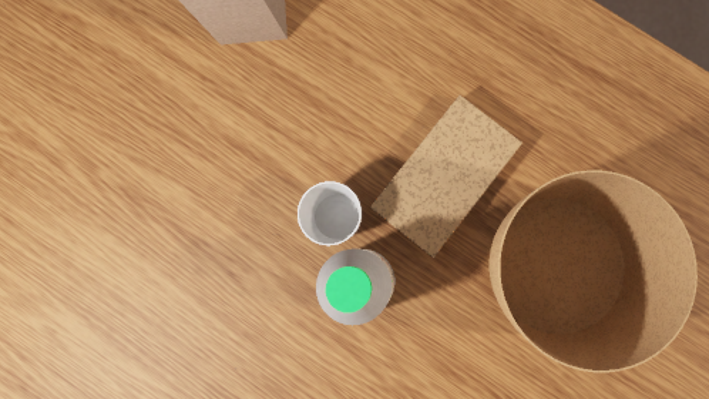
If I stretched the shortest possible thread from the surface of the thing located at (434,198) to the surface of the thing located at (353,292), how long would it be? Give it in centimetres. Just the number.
2.5
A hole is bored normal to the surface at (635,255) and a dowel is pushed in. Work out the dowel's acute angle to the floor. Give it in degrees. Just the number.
6
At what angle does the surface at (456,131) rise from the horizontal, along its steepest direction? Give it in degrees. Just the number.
0
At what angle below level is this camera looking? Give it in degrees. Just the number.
83
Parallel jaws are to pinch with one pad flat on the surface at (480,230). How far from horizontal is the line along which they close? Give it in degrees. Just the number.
90
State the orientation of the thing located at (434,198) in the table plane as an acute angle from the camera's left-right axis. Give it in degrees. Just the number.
51
